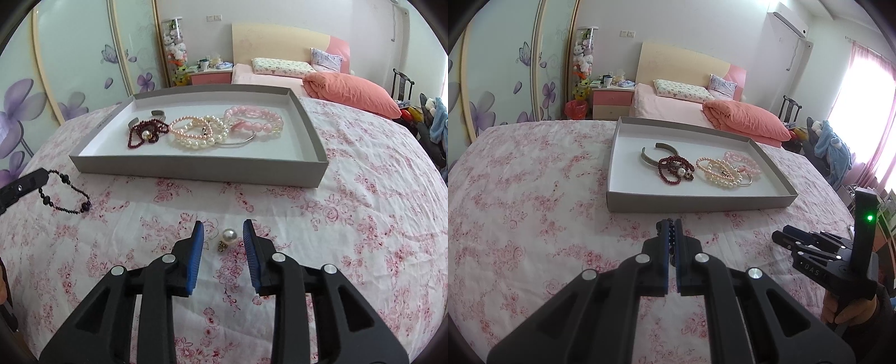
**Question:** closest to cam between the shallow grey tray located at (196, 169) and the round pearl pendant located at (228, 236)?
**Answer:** round pearl pendant

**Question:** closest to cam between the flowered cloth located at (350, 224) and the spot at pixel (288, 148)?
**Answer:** flowered cloth located at (350, 224)

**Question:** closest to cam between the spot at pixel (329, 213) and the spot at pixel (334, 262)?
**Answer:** spot at pixel (334, 262)

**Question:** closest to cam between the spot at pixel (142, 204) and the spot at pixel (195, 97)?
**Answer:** spot at pixel (142, 204)

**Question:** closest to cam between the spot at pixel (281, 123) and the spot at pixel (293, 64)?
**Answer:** spot at pixel (281, 123)

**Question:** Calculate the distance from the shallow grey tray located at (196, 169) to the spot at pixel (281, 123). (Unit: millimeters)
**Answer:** 140

